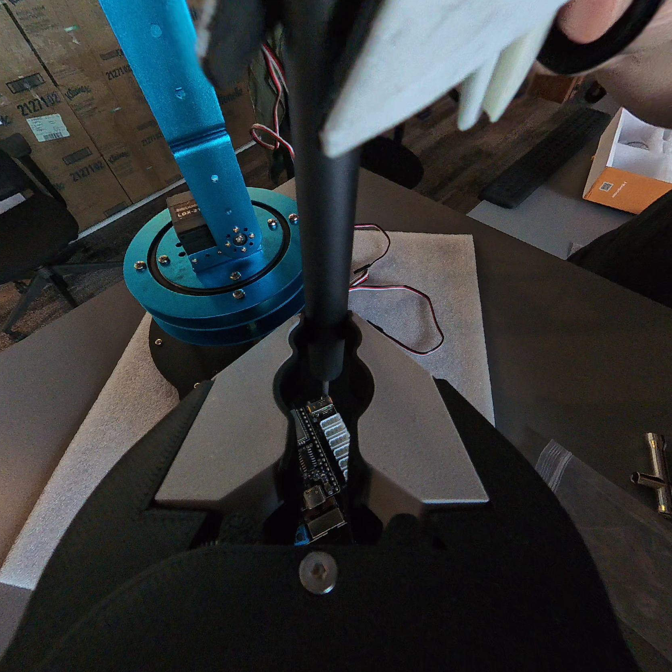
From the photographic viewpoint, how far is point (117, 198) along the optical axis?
2.115 meters

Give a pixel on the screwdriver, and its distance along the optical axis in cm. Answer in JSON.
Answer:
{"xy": [325, 231], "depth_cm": 8.8}

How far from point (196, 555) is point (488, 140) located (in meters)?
2.964

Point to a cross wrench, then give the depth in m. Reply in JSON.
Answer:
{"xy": [659, 478], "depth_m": 0.186}

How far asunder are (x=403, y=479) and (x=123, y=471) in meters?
0.060

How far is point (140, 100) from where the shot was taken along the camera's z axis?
193.5 cm

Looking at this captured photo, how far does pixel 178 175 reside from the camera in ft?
7.661

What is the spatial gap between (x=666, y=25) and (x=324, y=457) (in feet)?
0.742

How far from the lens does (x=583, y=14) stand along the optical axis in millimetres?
78

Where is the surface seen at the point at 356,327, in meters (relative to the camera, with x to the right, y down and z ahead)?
(0.007, -0.002, 0.121)

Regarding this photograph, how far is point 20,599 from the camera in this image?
17.0 cm

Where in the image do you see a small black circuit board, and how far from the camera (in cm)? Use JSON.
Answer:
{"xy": [319, 453], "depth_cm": 17.2}

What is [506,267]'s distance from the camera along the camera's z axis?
29.2 cm

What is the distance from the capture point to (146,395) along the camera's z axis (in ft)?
0.765

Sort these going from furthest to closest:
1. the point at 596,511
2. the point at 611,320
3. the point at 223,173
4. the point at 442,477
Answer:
the point at 611,320
the point at 596,511
the point at 223,173
the point at 442,477

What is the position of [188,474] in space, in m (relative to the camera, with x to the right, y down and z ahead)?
(-0.032, 0.030, 0.067)

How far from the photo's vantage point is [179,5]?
0.109 metres

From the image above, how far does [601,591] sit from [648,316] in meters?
0.289

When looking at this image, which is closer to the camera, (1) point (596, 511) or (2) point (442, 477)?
(2) point (442, 477)
